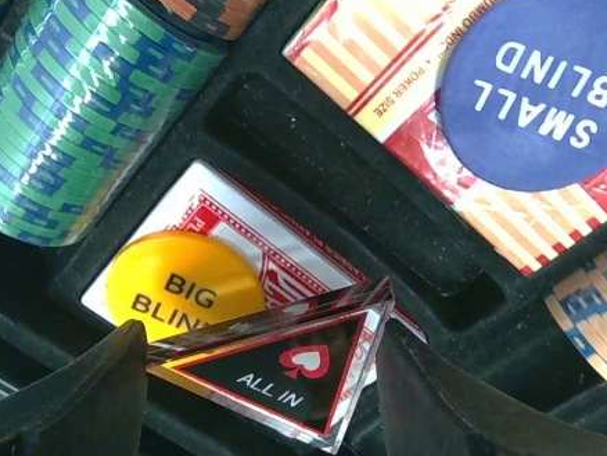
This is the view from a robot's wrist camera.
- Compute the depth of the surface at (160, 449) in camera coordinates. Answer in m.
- 0.175 m
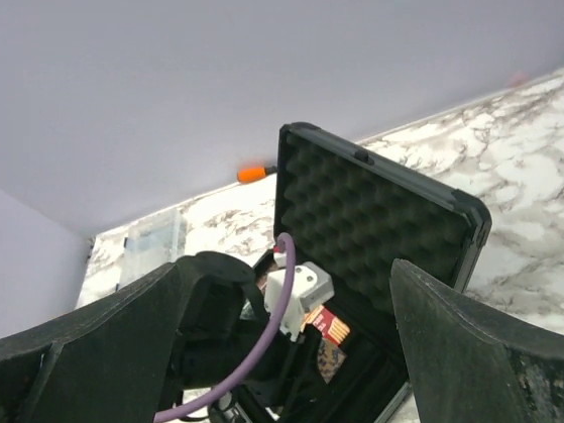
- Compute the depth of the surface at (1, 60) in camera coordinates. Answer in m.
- 0.666 m
